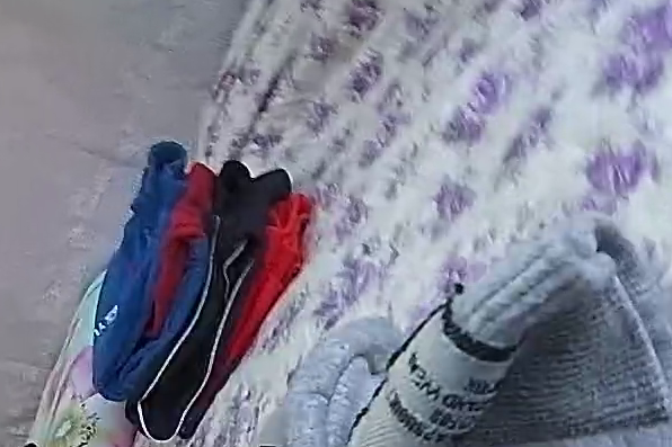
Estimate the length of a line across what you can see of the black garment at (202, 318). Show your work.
Real span ≈ 28.5 cm
Edge pixels: (155, 439), (258, 177)
Span in pixels = sqrt((258 - 155)^2 + (439 - 177)^2) = 282 px
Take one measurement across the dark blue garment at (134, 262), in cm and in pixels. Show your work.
Real span ≈ 26.2 cm
Edge pixels: (100, 393), (167, 140)
Span in pixels = sqrt((167 - 100)^2 + (393 - 140)^2) = 262 px
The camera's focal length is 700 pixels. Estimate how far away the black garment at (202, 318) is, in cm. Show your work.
Depth = focal length * real span / span in pixels = 700 * 28.5 / 282 = 70.7 cm
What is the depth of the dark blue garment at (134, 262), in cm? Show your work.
Depth = focal length * real span / span in pixels = 700 * 26.2 / 262 = 70.0 cm
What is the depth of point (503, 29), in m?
0.467
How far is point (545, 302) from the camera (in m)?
0.081
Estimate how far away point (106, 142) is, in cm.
102.5
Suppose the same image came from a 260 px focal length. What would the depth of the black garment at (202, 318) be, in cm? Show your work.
Depth = focal length * real span / span in pixels = 260 * 28.5 / 282 = 26.3 cm
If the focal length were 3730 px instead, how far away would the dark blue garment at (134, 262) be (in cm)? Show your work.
Depth = focal length * real span / span in pixels = 3730 * 26.2 / 262 = 373.0 cm
